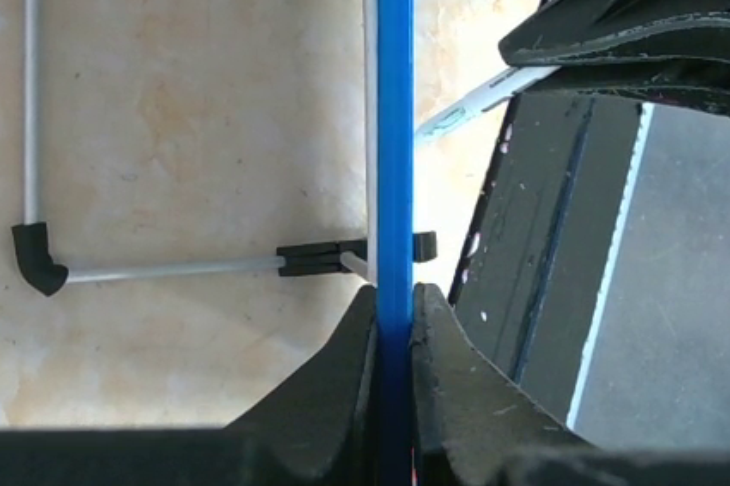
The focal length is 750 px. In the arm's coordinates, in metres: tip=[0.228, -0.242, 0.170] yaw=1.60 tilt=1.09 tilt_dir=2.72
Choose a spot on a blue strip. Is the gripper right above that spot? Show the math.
Blue strip: at (394, 339)
Spot straight below the gripper: (120, 276)
Offset right in the image ≈ -0.023 m (measured parallel to the ground, though from here the point appears right of the landing spot)
Offset up in the image ≈ -0.002 m
Image right, in the arm's axes = (cos(yaw), sin(yaw)) = (cos(1.60), sin(1.60)) = (-0.029, 1.000)
Image up, in the arm's axes = (-sin(yaw), cos(yaw)) = (-1.000, -0.029)
Move = offset right × image right + offset up × image up = -0.023 × (-0.029, 1.000) + (-0.002) × (-1.000, -0.029) = (0.003, -0.023) m
Target = tip + move = (0.228, -0.242) + (0.003, -0.023) = (0.231, -0.265) m
Distance to move = √(0.003² + (-0.023)²) = 0.023 m
Lined up (within 0.02 m)? 0.023 ≥ 0.02, so no
